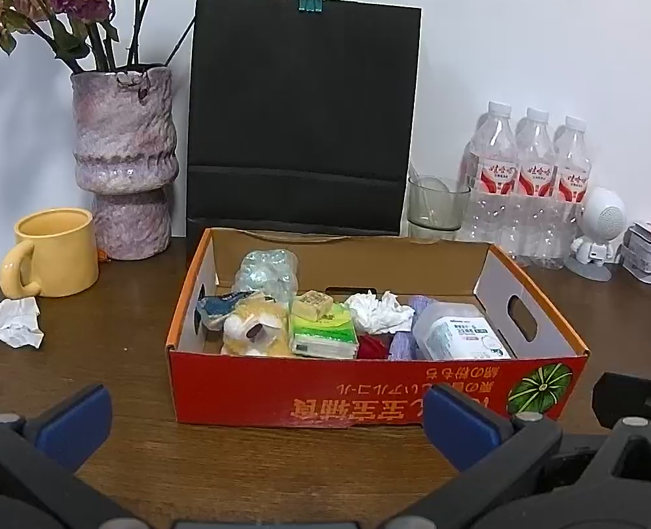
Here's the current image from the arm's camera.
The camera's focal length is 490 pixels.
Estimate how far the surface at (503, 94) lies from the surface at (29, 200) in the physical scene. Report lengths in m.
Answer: 0.735
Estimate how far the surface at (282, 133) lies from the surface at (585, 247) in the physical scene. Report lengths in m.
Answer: 0.495
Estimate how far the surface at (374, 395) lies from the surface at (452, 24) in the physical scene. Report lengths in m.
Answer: 0.507
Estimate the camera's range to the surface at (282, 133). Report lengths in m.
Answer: 0.540
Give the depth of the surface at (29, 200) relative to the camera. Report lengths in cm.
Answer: 66.3
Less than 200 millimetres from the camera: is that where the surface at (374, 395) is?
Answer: No.
